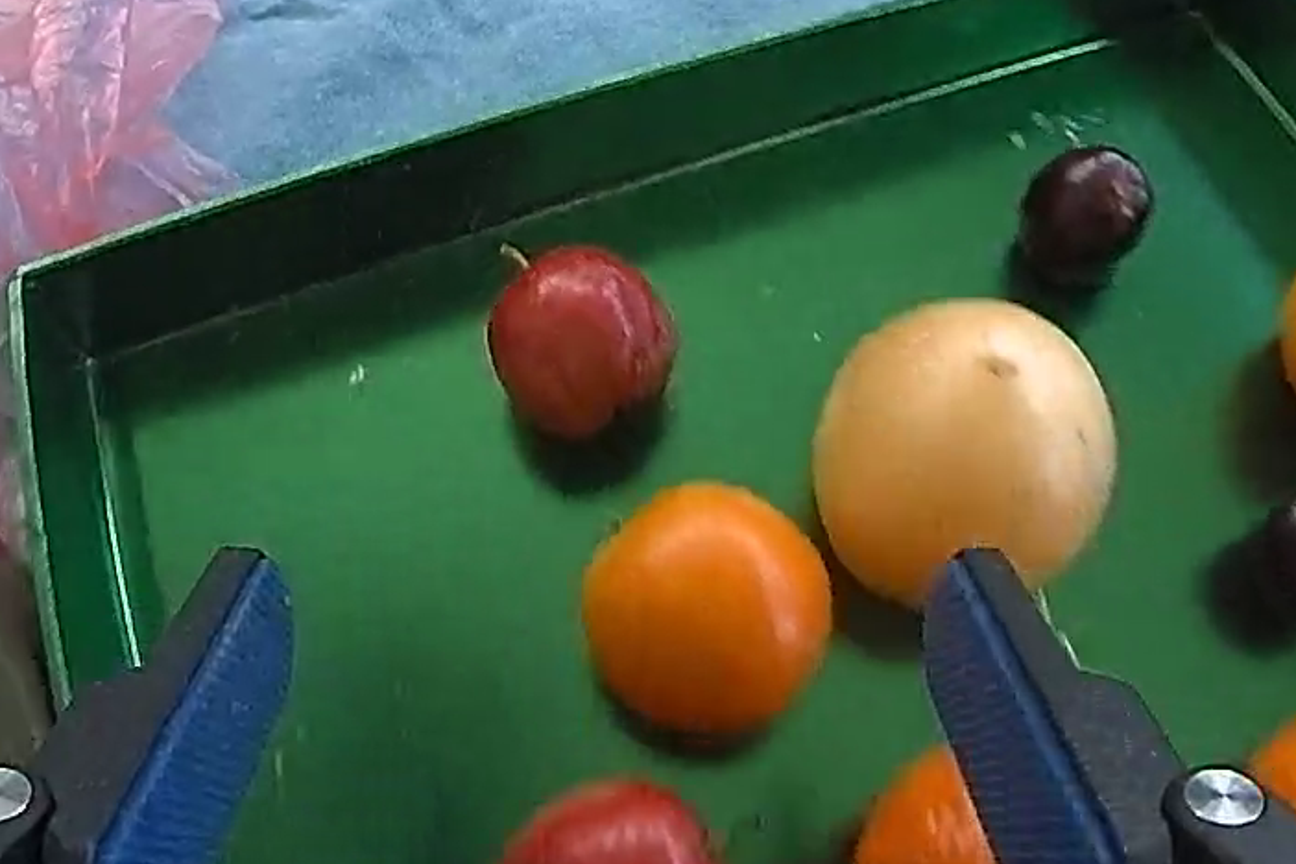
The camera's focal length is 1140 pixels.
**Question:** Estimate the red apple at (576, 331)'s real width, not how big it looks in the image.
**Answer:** About 1.2 inches across.

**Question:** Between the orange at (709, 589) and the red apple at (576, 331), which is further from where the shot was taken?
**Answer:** The red apple is deeper.

